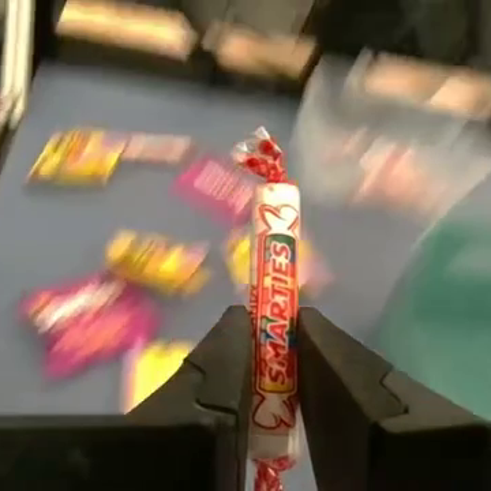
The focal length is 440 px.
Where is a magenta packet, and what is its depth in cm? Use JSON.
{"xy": [92, 315], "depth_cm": 31.6}
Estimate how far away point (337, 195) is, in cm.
48.2
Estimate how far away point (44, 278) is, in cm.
33.3
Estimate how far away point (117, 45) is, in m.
0.55
